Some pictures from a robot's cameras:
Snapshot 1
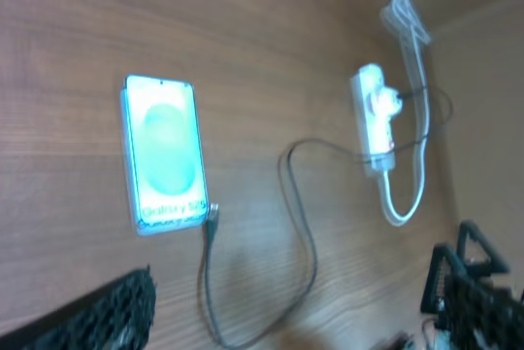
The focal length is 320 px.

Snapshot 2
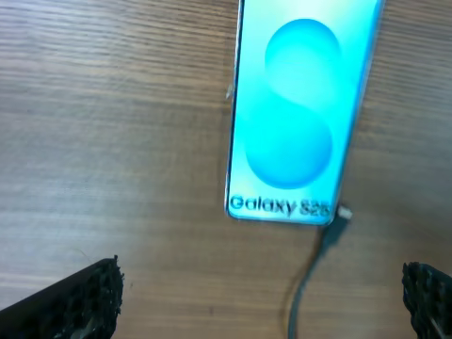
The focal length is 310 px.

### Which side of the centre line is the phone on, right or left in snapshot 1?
Left

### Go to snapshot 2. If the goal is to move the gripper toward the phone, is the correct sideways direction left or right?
Right

